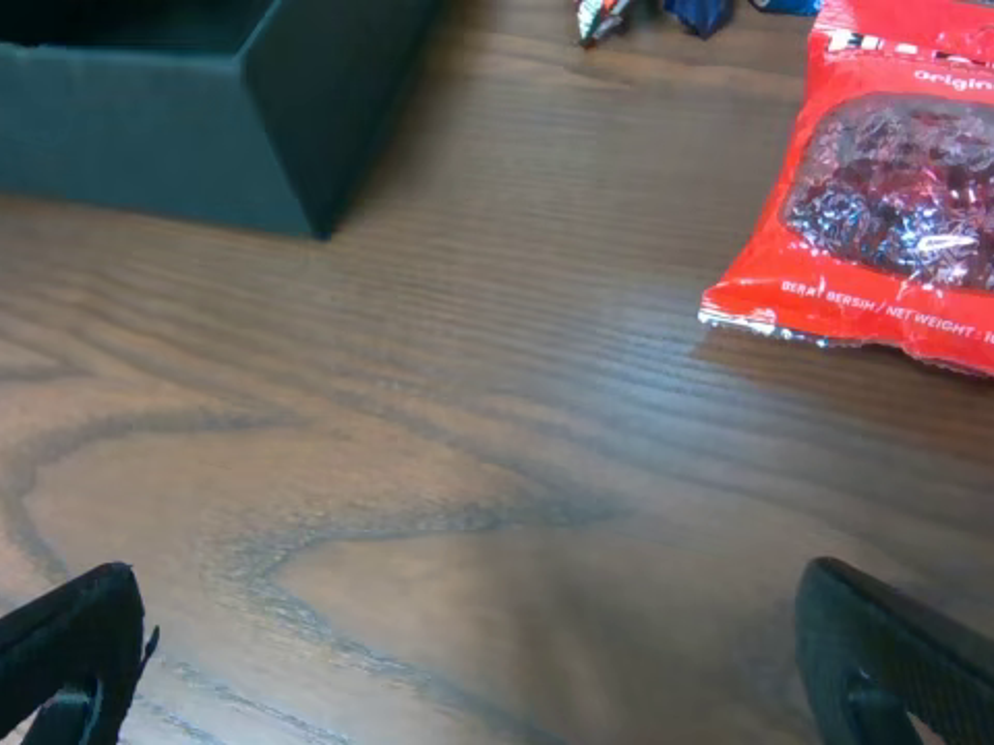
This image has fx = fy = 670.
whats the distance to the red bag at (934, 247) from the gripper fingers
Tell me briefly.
Straight-line range from the fingertips to the red bag at (934, 247): 6.7 in.
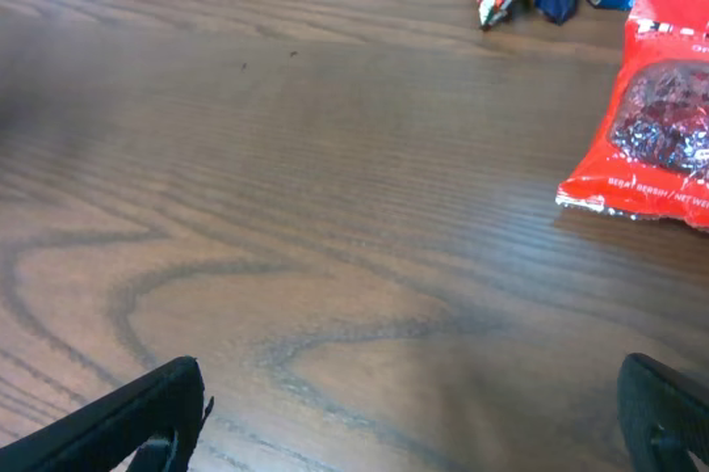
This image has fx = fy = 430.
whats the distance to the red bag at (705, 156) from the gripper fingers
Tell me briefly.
Straight-line range from the fingertips to the red bag at (705, 156): 6.7 in.
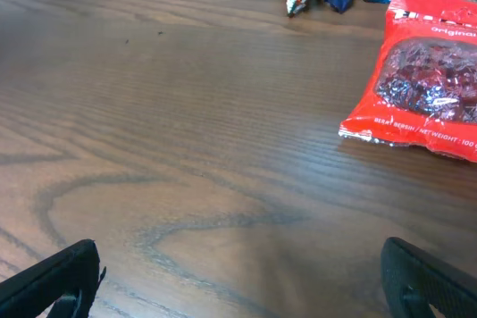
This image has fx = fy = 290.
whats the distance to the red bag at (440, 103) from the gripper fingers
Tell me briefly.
Straight-line range from the fingertips to the red bag at (440, 103): 6.7 in.
